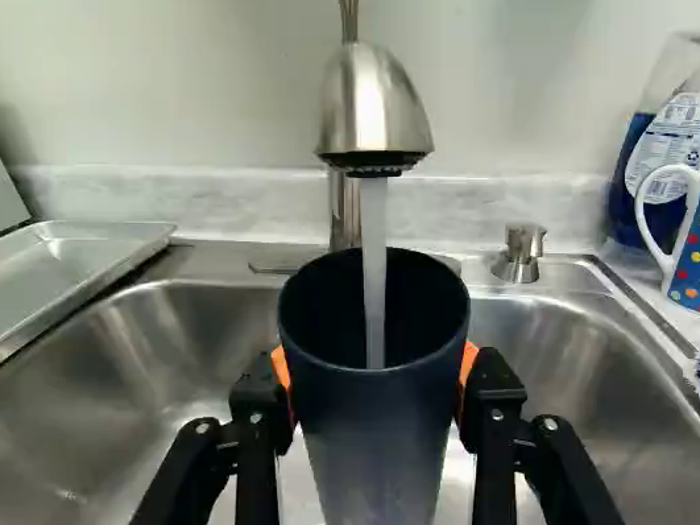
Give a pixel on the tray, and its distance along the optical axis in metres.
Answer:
(65,261), 0.427 metres

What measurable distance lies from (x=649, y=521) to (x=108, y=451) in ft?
1.642

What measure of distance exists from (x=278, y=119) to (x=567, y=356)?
0.437 metres

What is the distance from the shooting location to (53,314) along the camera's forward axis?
29.7 cm

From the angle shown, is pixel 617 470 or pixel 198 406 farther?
pixel 198 406

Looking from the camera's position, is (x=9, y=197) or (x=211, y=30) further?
(x=9, y=197)

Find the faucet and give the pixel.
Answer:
[372,108]

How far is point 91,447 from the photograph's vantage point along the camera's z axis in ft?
1.069

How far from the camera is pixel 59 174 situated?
0.495 metres

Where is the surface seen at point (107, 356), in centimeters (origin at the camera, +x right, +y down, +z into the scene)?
(-25.6, 10.1, 34.4)

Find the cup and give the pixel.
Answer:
(375, 479)

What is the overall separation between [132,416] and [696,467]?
52.0 centimetres

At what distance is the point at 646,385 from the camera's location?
0.730 ft

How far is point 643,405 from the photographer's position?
0.220 meters

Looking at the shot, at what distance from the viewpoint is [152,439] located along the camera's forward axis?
38.8cm

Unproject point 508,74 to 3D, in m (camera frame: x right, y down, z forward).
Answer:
(0.182, -0.216, 0.360)

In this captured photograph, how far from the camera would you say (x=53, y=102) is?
1.526 feet

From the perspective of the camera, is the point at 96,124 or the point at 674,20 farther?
the point at 96,124

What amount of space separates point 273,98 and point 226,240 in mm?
202

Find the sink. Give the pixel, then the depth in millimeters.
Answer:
(599, 395), 263 millimeters

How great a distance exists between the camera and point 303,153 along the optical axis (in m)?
0.442
